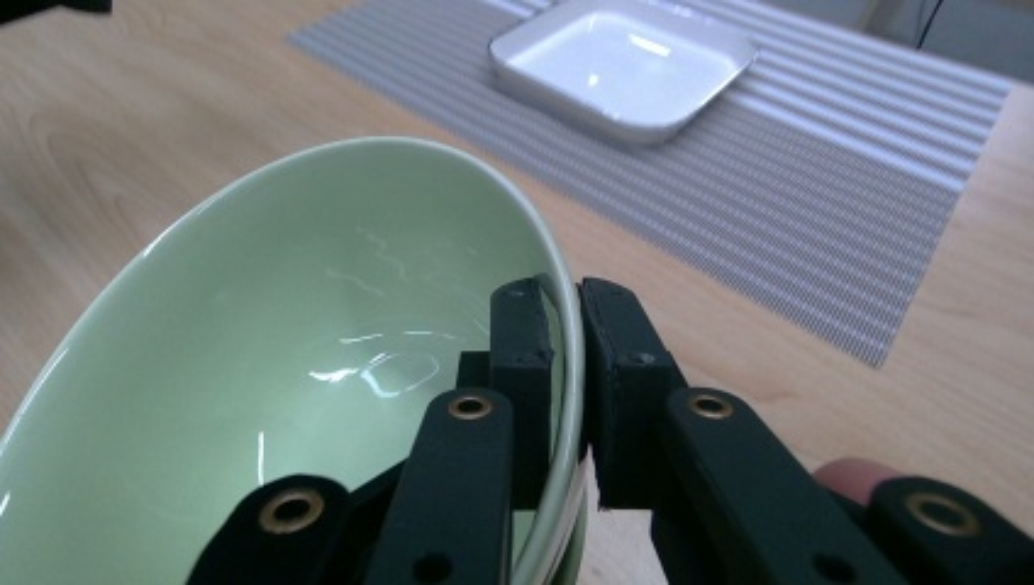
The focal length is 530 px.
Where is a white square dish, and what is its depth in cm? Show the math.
Pixel: (618, 64)
Edges: (511, 29), (712, 96)
Size in pixels = √((712 - 511)² + (96 - 29)²) = 212 px
Actual size ≈ 14.9 cm
Depth = focal length · actual size / size in pixels = 530 · 14.9 / 212 = 37.2 cm
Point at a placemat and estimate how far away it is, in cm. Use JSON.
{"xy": [796, 196], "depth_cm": 29.7}
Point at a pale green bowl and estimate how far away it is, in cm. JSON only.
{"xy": [249, 369], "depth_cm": 17.4}
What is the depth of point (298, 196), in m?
0.163
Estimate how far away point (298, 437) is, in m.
0.176
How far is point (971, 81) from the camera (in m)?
0.368
